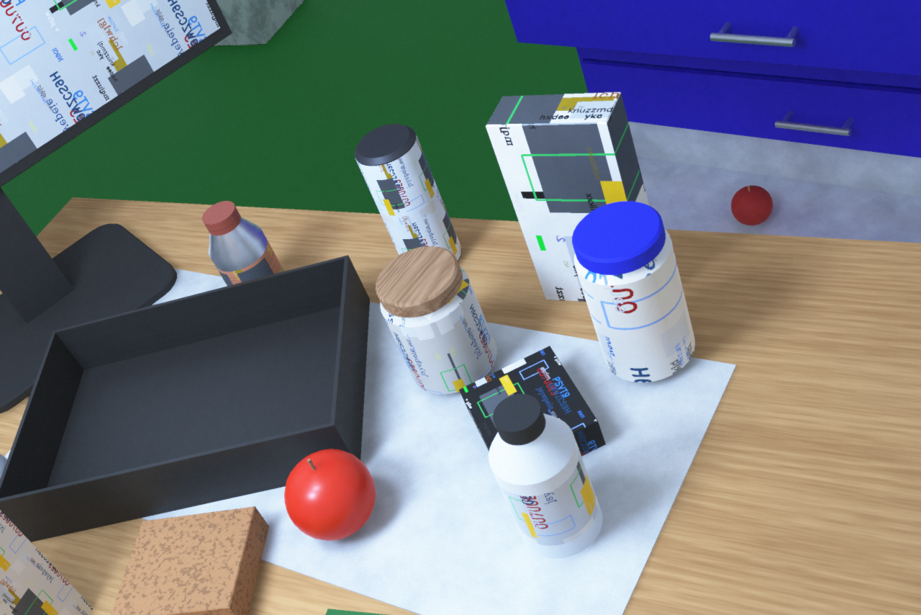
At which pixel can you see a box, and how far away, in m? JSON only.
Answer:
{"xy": [563, 173], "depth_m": 0.820}

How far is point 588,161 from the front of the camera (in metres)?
0.80

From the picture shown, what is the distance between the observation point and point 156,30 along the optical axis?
107.2 cm

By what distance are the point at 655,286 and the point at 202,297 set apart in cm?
41.9

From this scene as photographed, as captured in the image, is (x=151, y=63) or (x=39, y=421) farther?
(x=151, y=63)

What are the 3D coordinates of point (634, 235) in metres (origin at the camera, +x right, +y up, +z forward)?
(0.116, 0.048, 0.759)

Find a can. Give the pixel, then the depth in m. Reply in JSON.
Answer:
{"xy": [405, 189], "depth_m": 0.926}

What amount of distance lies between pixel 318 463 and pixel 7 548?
0.703 ft

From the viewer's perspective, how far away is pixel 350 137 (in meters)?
2.73

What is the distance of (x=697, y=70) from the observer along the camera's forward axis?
5.979 ft

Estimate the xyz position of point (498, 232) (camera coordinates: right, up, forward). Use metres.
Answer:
(0.034, 0.067, 1.012)

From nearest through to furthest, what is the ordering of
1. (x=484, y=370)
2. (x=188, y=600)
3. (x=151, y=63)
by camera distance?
(x=188, y=600) < (x=484, y=370) < (x=151, y=63)

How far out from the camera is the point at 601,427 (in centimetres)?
81.3

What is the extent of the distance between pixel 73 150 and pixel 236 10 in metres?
0.59

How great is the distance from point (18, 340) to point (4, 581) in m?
0.39

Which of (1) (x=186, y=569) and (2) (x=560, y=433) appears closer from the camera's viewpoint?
(2) (x=560, y=433)

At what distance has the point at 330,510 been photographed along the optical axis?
0.77m

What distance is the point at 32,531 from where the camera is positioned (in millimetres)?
896

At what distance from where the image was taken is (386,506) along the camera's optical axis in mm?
821
